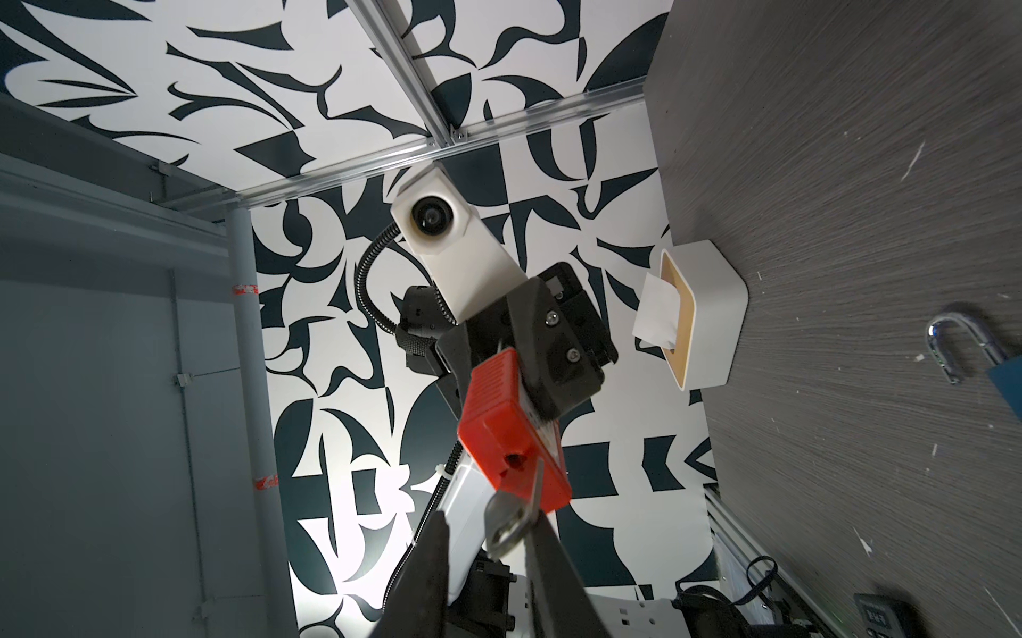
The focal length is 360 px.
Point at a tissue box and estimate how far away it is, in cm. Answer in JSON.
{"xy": [703, 320], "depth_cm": 44.3}
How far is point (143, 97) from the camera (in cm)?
55.1
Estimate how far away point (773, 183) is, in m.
0.347
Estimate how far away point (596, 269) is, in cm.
73.7
